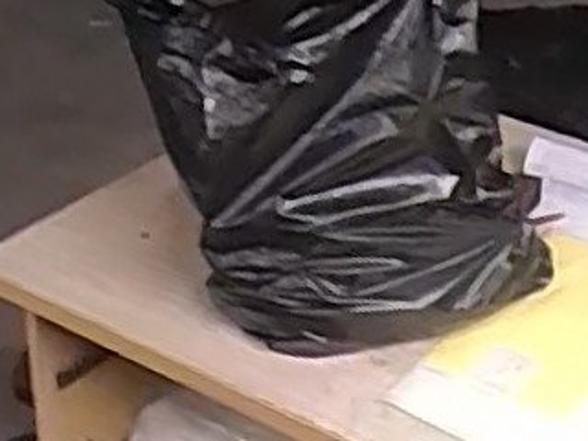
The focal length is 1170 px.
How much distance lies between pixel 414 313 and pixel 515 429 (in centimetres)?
14.2

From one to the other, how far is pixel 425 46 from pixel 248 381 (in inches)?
13.05

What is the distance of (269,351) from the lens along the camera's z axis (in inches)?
42.37

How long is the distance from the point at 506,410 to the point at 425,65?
31.1 cm

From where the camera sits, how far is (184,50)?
1.031 m

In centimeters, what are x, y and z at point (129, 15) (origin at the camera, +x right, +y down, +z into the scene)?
(-15.2, -19.0, 111.1)

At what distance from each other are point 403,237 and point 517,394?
0.173 metres

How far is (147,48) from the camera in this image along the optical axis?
108.0 cm

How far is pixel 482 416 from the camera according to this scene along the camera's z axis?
39.79 inches

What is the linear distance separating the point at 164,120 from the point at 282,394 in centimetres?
27.1

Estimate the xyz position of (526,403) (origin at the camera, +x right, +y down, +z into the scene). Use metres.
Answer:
(0.208, 0.163, 1.026)

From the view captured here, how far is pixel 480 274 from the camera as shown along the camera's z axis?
3.514ft

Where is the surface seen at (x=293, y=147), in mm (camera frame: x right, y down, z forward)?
(0, -62, 1014)

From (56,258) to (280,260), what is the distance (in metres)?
0.288

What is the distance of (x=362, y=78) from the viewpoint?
1011 millimetres

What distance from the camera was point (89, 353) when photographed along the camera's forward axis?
4.110 ft

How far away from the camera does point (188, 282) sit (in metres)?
1.183

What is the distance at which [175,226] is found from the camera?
1.219 m

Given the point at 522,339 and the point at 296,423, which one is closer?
the point at 296,423
